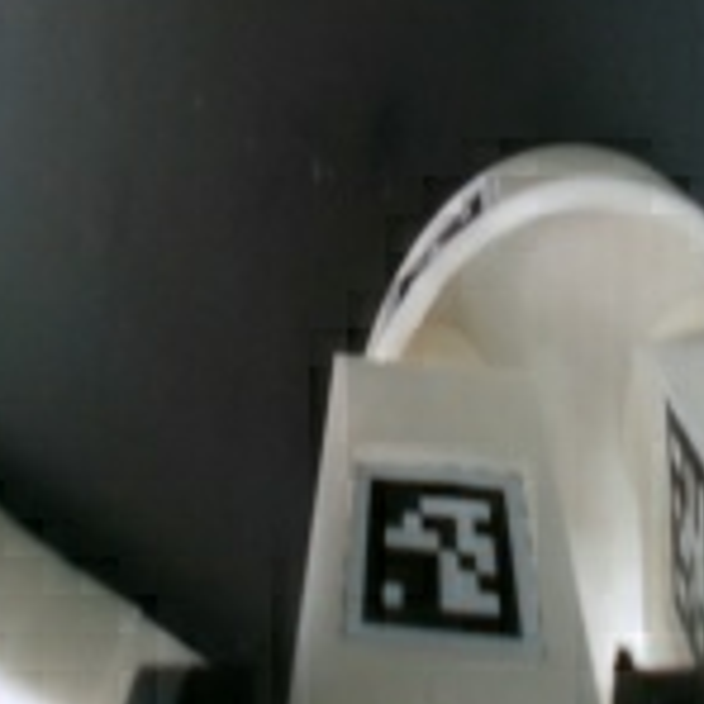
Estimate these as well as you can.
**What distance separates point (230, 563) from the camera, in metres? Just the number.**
0.184

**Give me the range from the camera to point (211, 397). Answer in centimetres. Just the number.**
17.8

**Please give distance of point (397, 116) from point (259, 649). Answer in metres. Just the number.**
0.080

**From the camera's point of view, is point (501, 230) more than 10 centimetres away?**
Yes

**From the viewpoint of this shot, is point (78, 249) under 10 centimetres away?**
No

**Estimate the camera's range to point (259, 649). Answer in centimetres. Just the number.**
18.6

